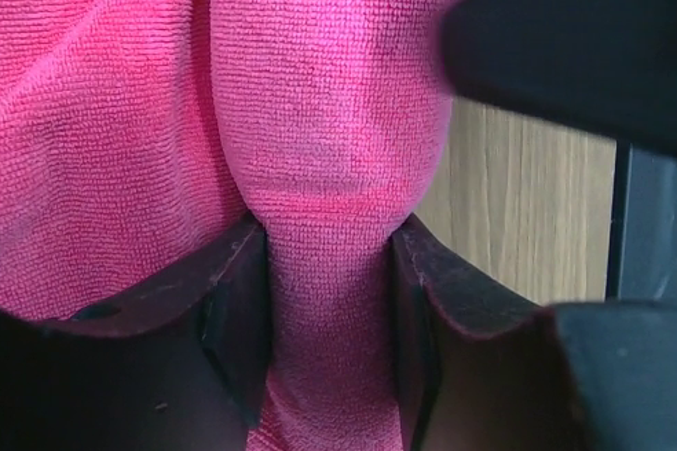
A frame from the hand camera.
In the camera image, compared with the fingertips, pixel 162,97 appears higher.
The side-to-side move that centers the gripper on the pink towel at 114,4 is 0.044 meters left.
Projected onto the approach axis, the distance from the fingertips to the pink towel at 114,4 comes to 0.014 meters.
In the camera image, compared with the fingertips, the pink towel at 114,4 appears higher.
